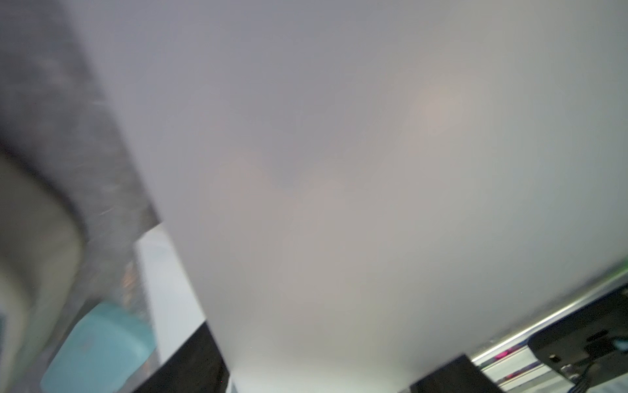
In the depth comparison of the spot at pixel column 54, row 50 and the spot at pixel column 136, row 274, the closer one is the spot at pixel column 54, row 50.
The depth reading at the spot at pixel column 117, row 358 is 22.8 cm.
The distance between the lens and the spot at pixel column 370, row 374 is 6.2 cm.
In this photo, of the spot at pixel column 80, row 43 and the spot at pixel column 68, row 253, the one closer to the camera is the spot at pixel column 80, row 43.
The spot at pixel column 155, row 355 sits 25.3 cm from the camera.
